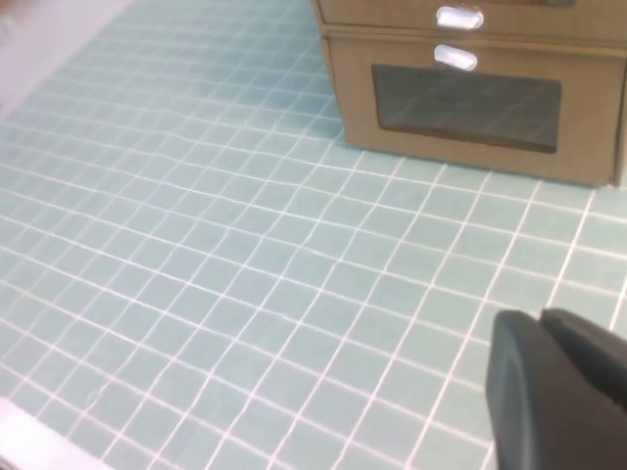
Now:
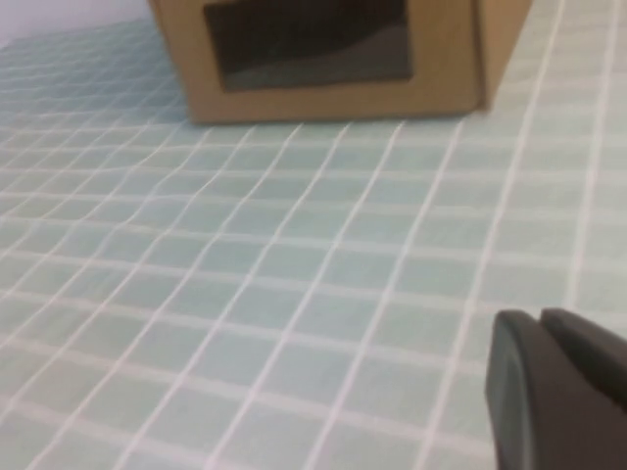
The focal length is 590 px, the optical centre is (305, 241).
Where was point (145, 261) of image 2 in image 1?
[327, 287]
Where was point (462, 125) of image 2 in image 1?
[593, 196]
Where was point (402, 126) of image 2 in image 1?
[539, 187]
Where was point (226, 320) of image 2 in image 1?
[399, 354]
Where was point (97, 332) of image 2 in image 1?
[300, 346]
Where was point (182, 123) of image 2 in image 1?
[335, 140]
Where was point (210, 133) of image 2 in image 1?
[363, 157]
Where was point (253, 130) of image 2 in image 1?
[402, 162]
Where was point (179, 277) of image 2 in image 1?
[357, 307]
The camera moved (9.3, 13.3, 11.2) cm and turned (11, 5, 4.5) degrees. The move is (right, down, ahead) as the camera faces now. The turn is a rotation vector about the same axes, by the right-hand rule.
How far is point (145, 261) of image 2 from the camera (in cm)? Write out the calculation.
Match in image 1: (327, 287)
Lens distortion: small
Corrected for the turn = (327, 287) rotated by (-11, -5, -4.5) degrees = (283, 404)
Parallax in y = 404 - 261 = 143 px
Pixels from centre = 404 - 241 = 163 px
Depth = (focal length * move down - pixels from centre * move ahead) / parallax = (590 * 13.3 - 163 * 11.2) / 143 = (7847 - 1825.6) / 143 = 6021.4 / 143 = 42.1 cm
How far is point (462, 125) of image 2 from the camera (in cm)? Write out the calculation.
Match in image 1: (593, 196)
Lens distortion: small
Corrected for the turn = (593, 196) rotated by (-11, -5, -4.5) degrees = (532, 289)
Parallax in y = 289 - 125 = 164 px
Pixels from centre = 289 - 241 = 48 px
Depth = (focal length * move down - pixels from centre * move ahead) / parallax = (590 * 13.3 - 48 * 11.2) / 164 = (7847 - 537.6) / 164 = 7309.4 / 164 = 44.6 cm
